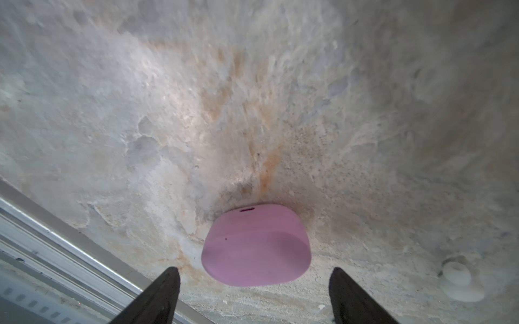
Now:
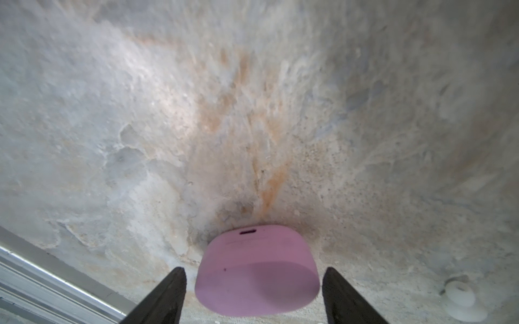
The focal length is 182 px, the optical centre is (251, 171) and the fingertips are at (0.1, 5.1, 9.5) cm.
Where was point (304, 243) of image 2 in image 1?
[299, 220]
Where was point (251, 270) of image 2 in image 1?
[249, 239]
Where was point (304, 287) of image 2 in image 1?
[298, 258]
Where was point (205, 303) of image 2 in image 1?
[210, 274]
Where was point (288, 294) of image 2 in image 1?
[284, 264]
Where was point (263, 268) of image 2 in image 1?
[259, 238]
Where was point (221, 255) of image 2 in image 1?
[223, 227]
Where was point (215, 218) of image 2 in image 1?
[219, 198]
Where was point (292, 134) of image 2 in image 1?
[282, 120]
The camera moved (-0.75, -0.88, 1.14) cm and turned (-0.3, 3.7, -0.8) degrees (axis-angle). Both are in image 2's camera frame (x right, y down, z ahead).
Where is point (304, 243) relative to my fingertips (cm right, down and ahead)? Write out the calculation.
Same point in image 1: (299, 220)
Lens distortion: small
With the camera's turn undone = (299, 220) rotated by (0.3, -3.7, 0.8) degrees = (286, 219)
Shift in y = 219 - 243 = -24 px
Pixels from centre = 219 - 171 = 48 px
Depth = (focal length * move down - pixels from centre * move ahead) / shift = (182 * (-0.88) - 48 * 1.14) / (-24) = (-160.16 - 54.72) / (-24) = -214.88 / (-24) = 9.0 cm
Right of the camera: about 2.6 cm
Down from the camera: about 3.3 cm
Offset = (right, down, depth) - fingertips = (2.6, 3.3, 9.0) - (0.1, 5.1, 9.5) = (2.5, -1.8, -0.5) cm
If I closed now, would that point be between the fingertips? no
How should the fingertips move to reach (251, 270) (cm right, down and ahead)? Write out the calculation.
Same point in image 1: (249, 239)
Lens distortion: small
With the camera's turn undone = (249, 239) rotated by (0.3, -3.7, 0.8) degrees = (236, 238)
Shift in y = 238 - 270 = -32 px
Pixels from centre = 238 - 171 = 67 px
Depth = (focal length * move down - pixels from centre * move ahead) / shift = (182 * (-0.88) - 67 * 1.14) / (-32) = (-160.16 - 76.38) / (-32) = -236.54 / (-32) = 7.4 cm
Right of the camera: about 0.0 cm
Down from the camera: about 3.7 cm
Offset = (right, down, depth) - fingertips = (0.0, 3.7, 7.4) - (0.1, 5.1, 9.5) = (-0.1, -1.4, -2.1) cm
If I closed now, would that point be between the fingertips? no
